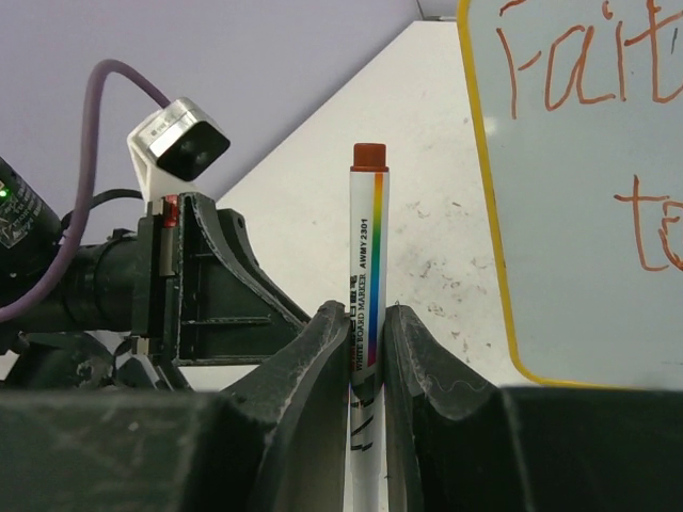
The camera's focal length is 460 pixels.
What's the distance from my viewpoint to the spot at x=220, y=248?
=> 278 millimetres
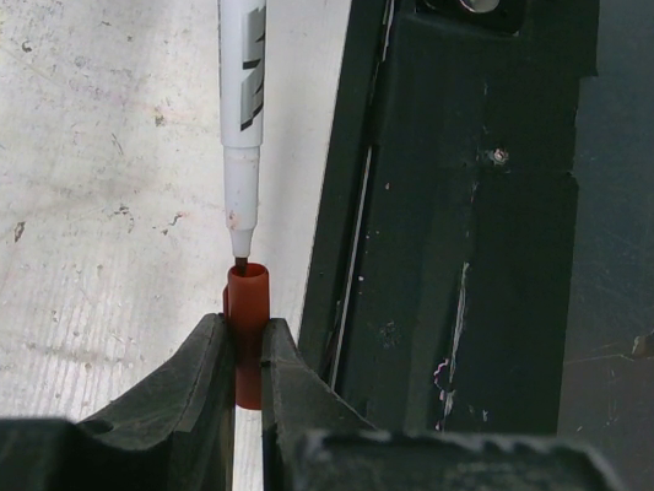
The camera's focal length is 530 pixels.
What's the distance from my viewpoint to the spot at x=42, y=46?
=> 279 millimetres
